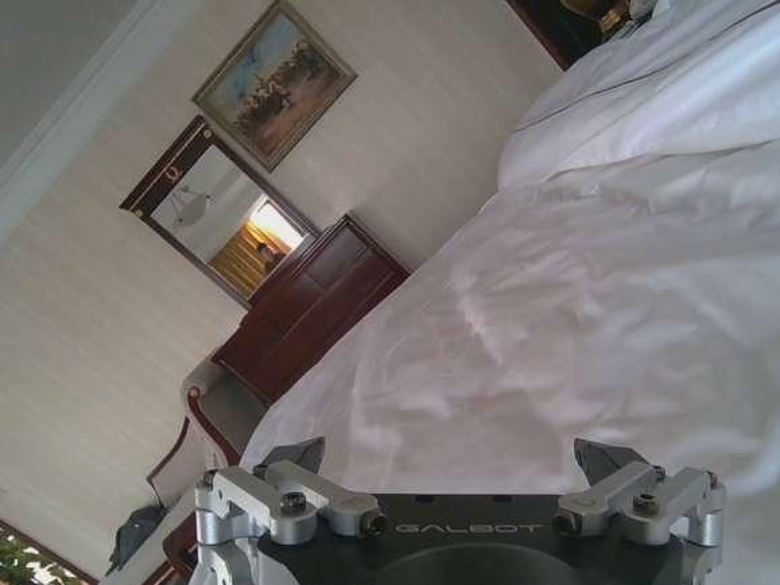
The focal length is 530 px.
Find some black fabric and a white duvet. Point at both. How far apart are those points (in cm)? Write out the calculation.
Black fabric: at (144, 519), depth ≈ 347.0 cm
White duvet: at (651, 293), depth ≈ 48.3 cm
Difference in the image plane ≈ 244.3 cm
Depth difference = 347.0 - 48.3 = 298.7 cm
Distance = sqrt(difference in the image plane^2 + depth difference^2) = sqrt(244.3^2 + 298.7^2) = 385.9 cm
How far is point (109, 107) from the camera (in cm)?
308.1
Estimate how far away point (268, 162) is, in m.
3.243
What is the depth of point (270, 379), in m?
3.132
